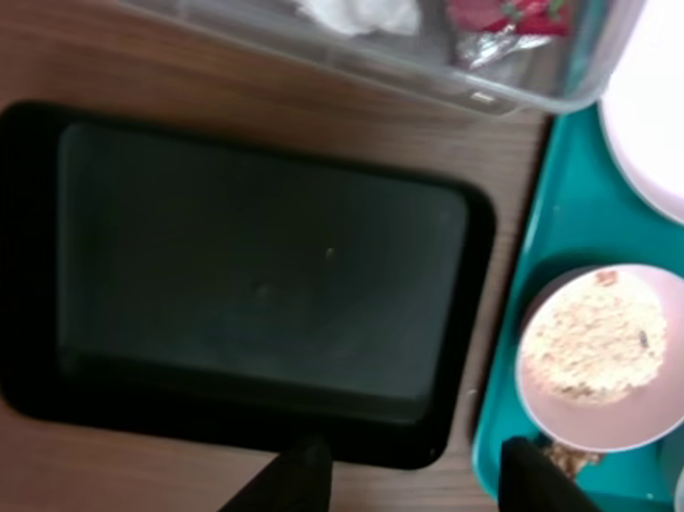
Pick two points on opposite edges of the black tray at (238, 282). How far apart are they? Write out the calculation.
Real size ~ 18.3 cm
Opposite edges: (194, 438), (249, 148)
Size in the image = sqrt((249 - 194)**2 + (438 - 148)**2) = 295 px
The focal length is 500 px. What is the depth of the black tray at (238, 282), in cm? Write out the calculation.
Distance from the camera = focal length * real size / size in the image = 500 * 18.3 / 295 = 31.0 cm
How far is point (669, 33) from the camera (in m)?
0.285
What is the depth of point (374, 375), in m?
0.341
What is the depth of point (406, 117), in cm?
29.9
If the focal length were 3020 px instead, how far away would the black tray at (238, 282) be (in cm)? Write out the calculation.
Distance from the camera = focal length * real size / size in the image = 3020 * 18.3 / 295 = 187.3 cm
